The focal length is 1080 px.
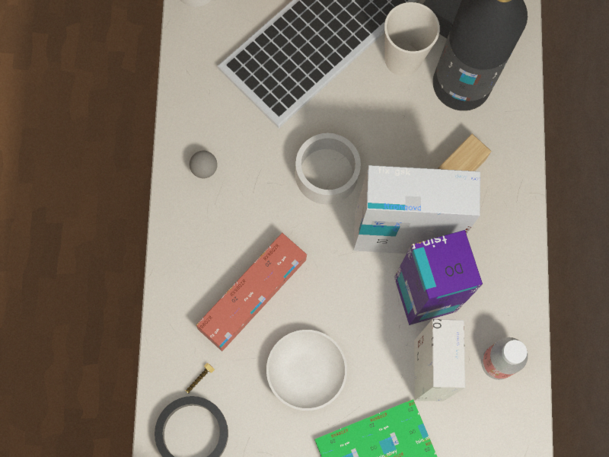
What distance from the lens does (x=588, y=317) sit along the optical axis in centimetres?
170.2

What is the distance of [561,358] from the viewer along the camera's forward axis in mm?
1857

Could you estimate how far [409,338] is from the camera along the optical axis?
4.935ft

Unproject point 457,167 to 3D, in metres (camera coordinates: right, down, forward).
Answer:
(0.216, -0.085, 1.521)

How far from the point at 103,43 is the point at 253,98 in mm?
932

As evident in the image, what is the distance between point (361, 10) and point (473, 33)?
289 millimetres

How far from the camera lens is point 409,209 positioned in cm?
131.9

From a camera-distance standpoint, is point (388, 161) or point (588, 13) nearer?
point (388, 161)

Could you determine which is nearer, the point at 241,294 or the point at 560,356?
the point at 241,294

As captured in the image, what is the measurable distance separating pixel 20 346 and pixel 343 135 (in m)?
0.987

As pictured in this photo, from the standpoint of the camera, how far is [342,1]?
63.41 inches

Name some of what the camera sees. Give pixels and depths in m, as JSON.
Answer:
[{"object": "ball", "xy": [203, 164], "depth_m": 1.518}, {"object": "box", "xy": [251, 292], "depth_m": 1.474}, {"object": "bottle", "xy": [504, 358], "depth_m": 1.401}]

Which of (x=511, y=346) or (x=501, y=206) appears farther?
(x=501, y=206)

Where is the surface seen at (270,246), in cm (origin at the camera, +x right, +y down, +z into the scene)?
(-4.7, 2.5, 149.1)

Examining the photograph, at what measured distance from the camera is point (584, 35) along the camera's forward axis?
178.8 centimetres

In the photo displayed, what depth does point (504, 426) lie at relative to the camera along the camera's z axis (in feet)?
4.849

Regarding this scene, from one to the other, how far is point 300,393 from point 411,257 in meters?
0.262

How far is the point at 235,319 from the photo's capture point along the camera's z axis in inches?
57.63
